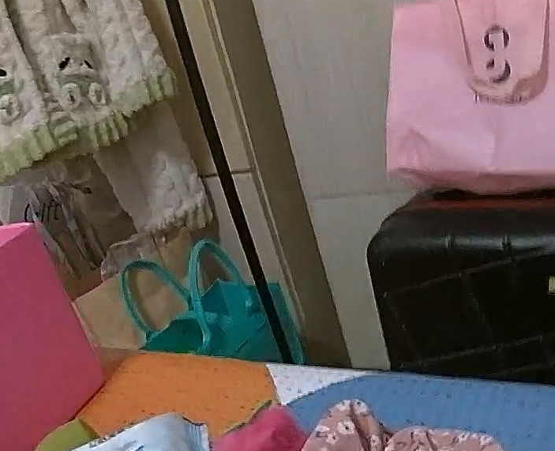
How far back from the lens is the pink bag located at <504, 90>, in centimeters? If it isn't there, say "None".
70.7 centimeters
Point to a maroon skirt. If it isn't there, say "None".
None
What's the camera depth reading for point <275, 5>, in centimeters?
94.5 centimeters
Guess how far point <30, 49> is from the lens. Use centimeters.
99.5 centimeters
Point to a black suitcase, then give the depth in centimeters. If it isn't there, say "None".
<508, 287>, 69.2 centimeters
Is the hanging cardigan located at <13, 31> or is point <267, 148> the farther one from the camera? If it isn't there, say "None".
point <267, 148>
